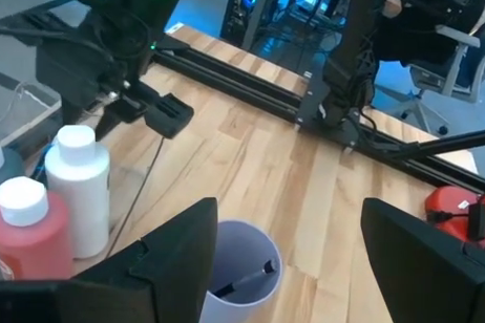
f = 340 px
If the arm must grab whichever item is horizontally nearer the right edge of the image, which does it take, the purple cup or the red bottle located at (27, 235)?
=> the purple cup
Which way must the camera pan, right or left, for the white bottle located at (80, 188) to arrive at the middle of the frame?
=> left
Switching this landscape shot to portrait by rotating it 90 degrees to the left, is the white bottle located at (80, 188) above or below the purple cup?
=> below
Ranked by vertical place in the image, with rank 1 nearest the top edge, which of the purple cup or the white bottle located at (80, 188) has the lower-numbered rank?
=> the white bottle
